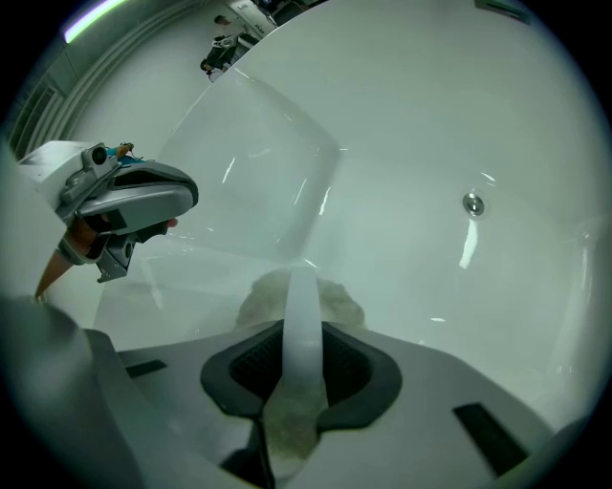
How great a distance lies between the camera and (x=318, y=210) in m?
0.460

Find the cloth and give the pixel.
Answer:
(261, 301)

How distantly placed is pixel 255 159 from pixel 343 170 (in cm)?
29.2

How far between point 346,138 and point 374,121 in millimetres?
113

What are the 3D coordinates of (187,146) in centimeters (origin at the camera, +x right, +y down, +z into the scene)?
(-33.3, -29.2, 28.4)

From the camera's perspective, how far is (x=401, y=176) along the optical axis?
35.3 cm

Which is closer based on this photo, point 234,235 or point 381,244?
point 381,244

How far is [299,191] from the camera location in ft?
1.553

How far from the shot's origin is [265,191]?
1.430 feet

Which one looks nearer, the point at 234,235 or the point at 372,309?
the point at 372,309

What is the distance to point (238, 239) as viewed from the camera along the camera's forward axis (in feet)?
1.418

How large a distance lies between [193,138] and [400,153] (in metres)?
0.609

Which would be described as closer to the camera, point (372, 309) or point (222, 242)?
point (372, 309)

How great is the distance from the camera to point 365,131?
13.74 inches

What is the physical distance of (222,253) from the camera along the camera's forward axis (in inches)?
16.42

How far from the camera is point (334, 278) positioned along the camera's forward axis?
1.272 feet

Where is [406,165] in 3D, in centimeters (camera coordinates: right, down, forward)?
(30.0, -25.5, 34.6)

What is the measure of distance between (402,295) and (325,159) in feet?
1.617
